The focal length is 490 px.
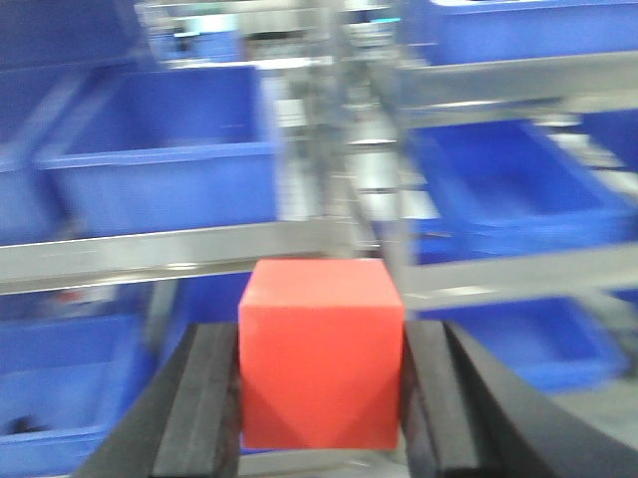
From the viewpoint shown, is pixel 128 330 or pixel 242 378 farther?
pixel 128 330

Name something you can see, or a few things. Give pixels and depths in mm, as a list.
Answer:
- bright red block [321, 354]: 102 mm

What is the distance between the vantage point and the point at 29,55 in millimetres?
1120

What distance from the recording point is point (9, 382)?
1098mm

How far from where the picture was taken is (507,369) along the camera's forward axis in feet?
0.298

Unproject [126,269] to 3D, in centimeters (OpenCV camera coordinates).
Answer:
(-34.8, 8.4, 88.8)

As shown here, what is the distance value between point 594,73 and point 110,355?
1.163 metres

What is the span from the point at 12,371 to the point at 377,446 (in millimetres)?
1240

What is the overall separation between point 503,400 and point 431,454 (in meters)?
0.014

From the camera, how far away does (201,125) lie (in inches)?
47.51

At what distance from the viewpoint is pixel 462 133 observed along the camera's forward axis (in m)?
1.347

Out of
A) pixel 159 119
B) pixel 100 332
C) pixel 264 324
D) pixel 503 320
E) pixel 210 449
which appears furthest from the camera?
pixel 503 320

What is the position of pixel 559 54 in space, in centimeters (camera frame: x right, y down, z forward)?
(43.6, -30.8, 91.4)

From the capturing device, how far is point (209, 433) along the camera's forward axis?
7.7 centimetres

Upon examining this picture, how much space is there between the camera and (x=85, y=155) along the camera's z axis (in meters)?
0.785

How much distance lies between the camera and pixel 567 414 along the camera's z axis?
0.075 meters

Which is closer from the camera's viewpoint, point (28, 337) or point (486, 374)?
point (486, 374)
